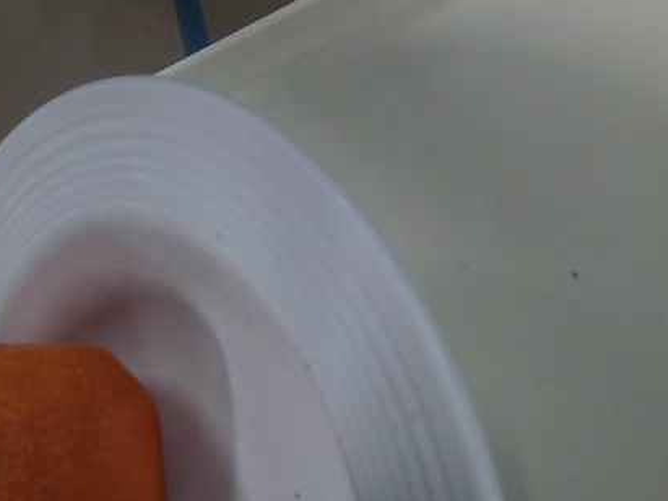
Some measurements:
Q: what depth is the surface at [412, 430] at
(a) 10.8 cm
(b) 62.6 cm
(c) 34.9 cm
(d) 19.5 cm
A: (a) 10.8 cm
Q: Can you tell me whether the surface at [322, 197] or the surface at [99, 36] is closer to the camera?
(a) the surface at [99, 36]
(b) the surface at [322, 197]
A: (b) the surface at [322, 197]
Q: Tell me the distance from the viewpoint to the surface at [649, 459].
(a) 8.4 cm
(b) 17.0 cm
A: (b) 17.0 cm
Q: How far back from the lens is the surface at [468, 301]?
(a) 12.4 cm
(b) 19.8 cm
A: (b) 19.8 cm
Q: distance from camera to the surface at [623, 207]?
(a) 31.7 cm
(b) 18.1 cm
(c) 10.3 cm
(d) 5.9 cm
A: (b) 18.1 cm
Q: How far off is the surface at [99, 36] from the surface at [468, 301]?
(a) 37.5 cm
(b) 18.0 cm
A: (b) 18.0 cm
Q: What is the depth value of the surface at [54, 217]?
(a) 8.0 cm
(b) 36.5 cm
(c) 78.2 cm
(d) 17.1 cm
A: (d) 17.1 cm
